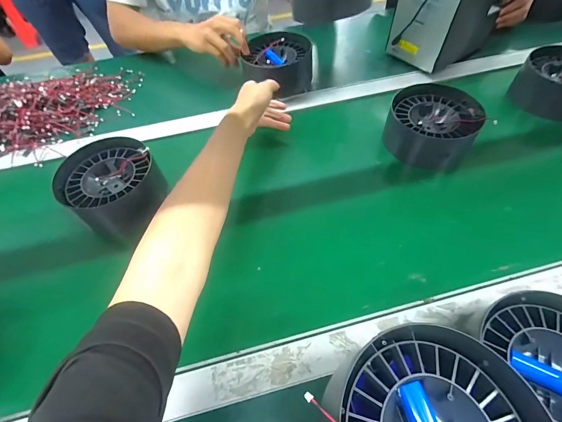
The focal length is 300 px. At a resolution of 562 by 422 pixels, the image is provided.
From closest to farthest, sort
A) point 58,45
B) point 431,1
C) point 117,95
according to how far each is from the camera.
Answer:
point 431,1
point 117,95
point 58,45

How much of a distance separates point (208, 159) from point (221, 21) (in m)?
0.389

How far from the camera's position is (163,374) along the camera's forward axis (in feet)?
0.630

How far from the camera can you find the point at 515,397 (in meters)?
0.208

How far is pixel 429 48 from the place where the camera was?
58.3 cm

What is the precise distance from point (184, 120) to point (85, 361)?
515 mm

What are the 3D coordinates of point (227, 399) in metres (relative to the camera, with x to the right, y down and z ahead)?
(-0.057, 0.198, 0.312)

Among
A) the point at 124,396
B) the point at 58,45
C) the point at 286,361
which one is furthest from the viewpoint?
the point at 58,45

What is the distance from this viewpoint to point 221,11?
0.780 m

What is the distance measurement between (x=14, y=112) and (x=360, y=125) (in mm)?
688

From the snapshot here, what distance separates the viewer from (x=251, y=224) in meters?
0.482

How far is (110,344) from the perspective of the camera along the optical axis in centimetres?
18.8

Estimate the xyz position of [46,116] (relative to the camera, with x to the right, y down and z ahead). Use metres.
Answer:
(-0.443, -0.179, 0.562)

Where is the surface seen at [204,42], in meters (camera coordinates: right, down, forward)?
(-0.148, -0.326, 0.578)

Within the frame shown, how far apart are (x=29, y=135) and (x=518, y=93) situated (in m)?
0.929

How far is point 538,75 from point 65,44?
5.122ft

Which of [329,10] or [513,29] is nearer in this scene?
[329,10]

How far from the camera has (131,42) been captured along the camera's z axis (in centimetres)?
64.9

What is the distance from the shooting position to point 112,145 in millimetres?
477

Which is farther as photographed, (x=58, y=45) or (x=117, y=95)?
(x=58, y=45)

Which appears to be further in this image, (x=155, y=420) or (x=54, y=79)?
(x=54, y=79)

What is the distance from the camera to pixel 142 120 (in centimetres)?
60.5

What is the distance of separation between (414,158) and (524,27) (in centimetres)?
52.8
